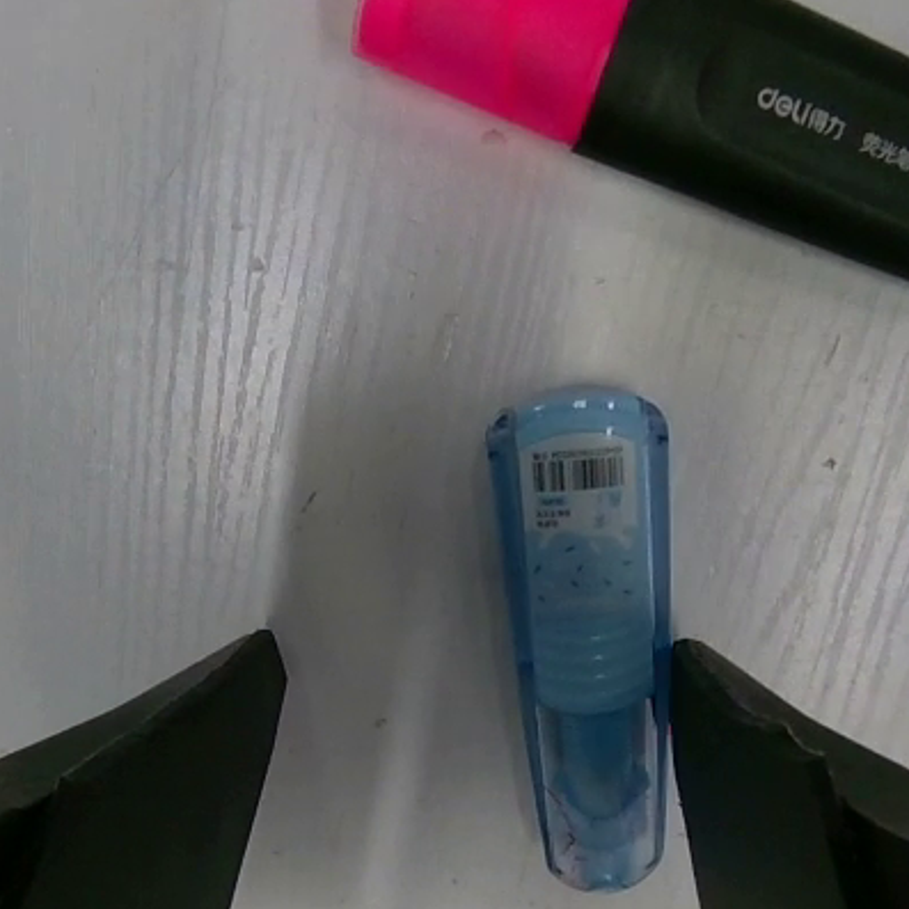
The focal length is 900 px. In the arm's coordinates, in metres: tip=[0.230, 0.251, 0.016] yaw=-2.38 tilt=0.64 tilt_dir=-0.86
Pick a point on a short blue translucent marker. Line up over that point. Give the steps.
Short blue translucent marker: pixel (582, 635)
Spot straight below the gripper: (470, 652)
Offset right in the image ~ 0.016 m
Offset up in the image ~ 0.008 m
Image right, in the arm's axes = (cos(yaw), sin(yaw)) = (cos(-2.38), sin(-2.38)) = (-0.724, -0.690)
Image up, in the arm's axes = (-sin(yaw), cos(yaw)) = (0.690, -0.724)
Move = offset right * image right + offset up * image up = 0.016 * (-0.724, -0.690) + 0.008 * (0.690, -0.724) = (-0.006, -0.017) m
Goal = tip + move = (0.230, 0.251) + (-0.006, -0.017) = (0.224, 0.234) m
Distance to move = sqrt((-0.006)**2 + (-0.017)**2) = 0.018 m
Lined up to begin with (within 0.02 m)? 0.018 < 0.02, so yes
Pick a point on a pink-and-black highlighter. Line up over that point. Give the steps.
Pink-and-black highlighter: pixel (784, 108)
Spot straight below the gripper: (470, 652)
Offset right in the image ~ 0.040 m
Offset up in the image ~ 0.081 m
Image right, in the arm's axes = (cos(yaw), sin(yaw)) = (cos(-2.38), sin(-2.38)) = (-0.724, -0.690)
Image up, in the arm's axes = (-sin(yaw), cos(yaw)) = (0.690, -0.724)
Move = offset right * image right + offset up * image up = 0.040 * (-0.724, -0.690) + 0.081 * (0.690, -0.724) = (0.027, -0.086) m
Goal = tip + move = (0.230, 0.251) + (0.027, -0.086) = (0.257, 0.165) m
Distance to move = sqrt(0.027**2 + (-0.086)**2) = 0.090 m
Lined up to begin with (within 0.02 m)? 0.090 >= 0.02, so no
